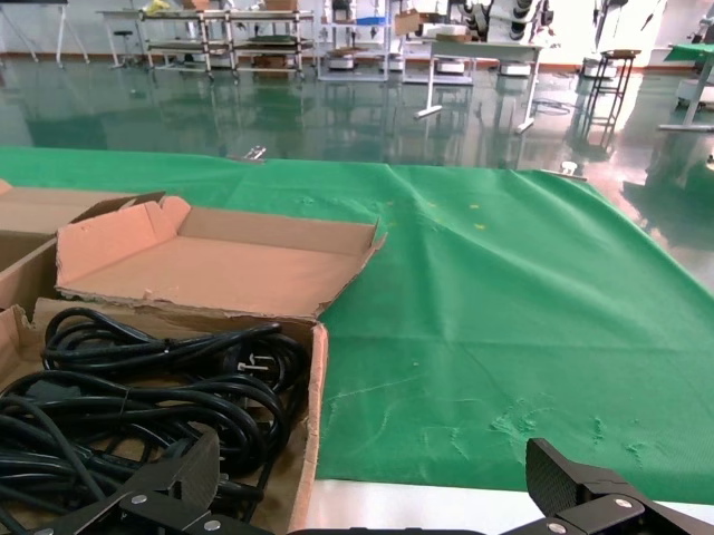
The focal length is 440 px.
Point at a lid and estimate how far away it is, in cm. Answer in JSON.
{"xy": [259, 264], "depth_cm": 43.1}
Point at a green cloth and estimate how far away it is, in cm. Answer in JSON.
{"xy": [514, 314], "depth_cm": 38.5}
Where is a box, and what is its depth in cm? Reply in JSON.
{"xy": [34, 212], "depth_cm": 54.4}
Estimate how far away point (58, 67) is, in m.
4.817
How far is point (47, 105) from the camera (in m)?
3.711
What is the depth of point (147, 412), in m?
0.262
